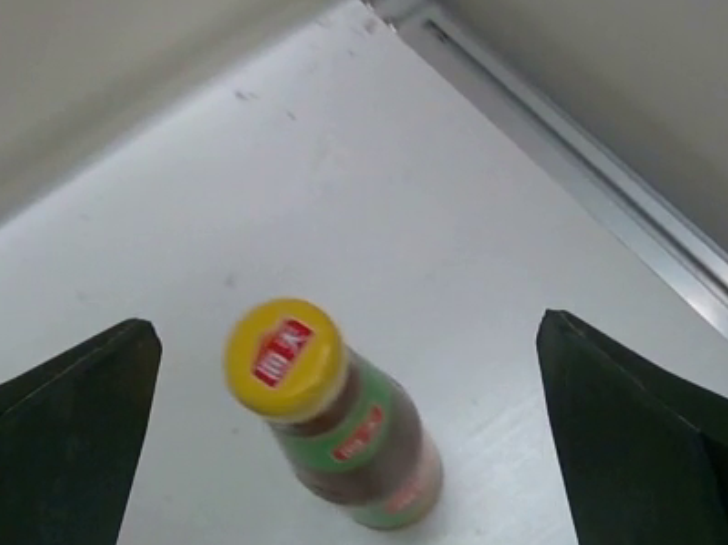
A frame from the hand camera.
farther from lens, pixel [55, 130] or the white counter at [513, 270]:
Pixel [55, 130]
farther from lens, pixel [66, 115] or the yellow-capped red sauce bottle at [353, 438]:
Pixel [66, 115]
farther from lens, pixel [79, 354] or pixel [354, 279]:
Pixel [354, 279]
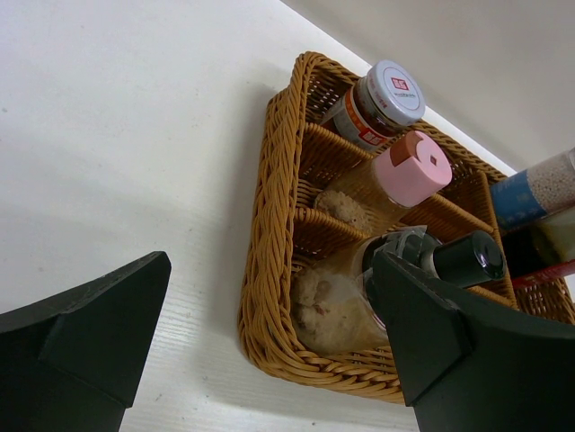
farther from lens, pixel [451, 158] or the pink-lidded jar at [410, 171]:
Pixel [451, 158]
farther from lens, pixel [93, 201] or pixel [114, 81]:
Pixel [114, 81]
